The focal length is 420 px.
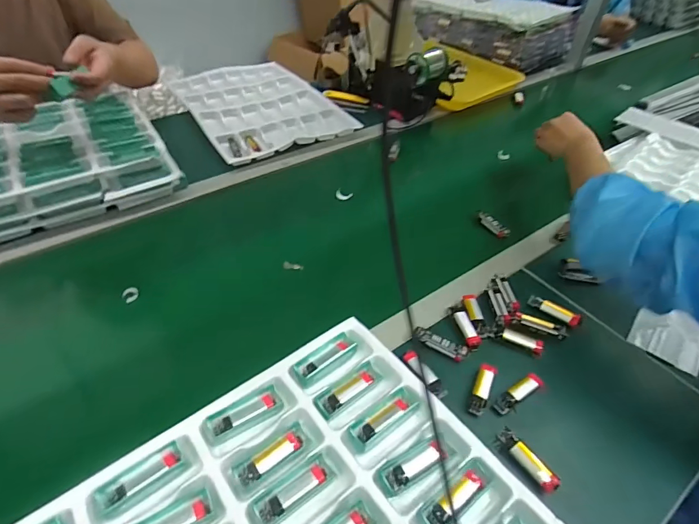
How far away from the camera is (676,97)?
876mm

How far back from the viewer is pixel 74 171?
0.656 m

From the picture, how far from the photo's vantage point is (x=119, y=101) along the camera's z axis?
807 mm

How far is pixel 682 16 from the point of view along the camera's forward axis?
4.667ft

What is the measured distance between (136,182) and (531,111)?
3.668ft

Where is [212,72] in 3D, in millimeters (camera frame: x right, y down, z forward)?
(-355, -488, 1059)

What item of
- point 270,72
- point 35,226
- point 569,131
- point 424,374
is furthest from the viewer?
point 270,72

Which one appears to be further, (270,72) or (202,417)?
(270,72)

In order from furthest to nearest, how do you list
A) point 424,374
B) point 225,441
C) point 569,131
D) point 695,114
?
point 695,114
point 569,131
point 424,374
point 225,441

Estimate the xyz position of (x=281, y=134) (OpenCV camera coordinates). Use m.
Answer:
(-0.145, -0.268, 0.868)

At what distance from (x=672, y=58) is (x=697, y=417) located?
1291mm

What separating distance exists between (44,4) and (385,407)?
94.9cm

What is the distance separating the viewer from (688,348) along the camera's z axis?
556mm

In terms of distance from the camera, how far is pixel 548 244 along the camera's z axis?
694mm

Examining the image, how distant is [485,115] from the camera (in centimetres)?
109.4

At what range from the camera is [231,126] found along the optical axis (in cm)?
88.0

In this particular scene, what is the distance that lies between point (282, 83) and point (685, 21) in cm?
139.8

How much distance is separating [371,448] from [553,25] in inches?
49.06

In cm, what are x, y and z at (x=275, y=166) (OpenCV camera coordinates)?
(-14.7, -18.8, 81.3)

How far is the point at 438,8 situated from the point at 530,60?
0.363m

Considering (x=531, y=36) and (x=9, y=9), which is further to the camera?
(x=531, y=36)

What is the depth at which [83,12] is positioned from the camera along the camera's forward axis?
812 mm

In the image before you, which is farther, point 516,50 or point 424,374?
point 516,50
